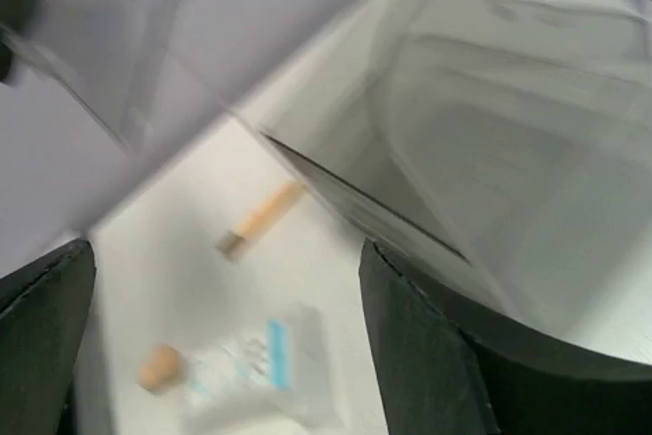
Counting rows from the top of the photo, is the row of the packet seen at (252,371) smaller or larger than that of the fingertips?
Larger.
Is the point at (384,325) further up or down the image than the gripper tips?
Down.
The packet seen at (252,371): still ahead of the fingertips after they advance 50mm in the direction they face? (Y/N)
Y.
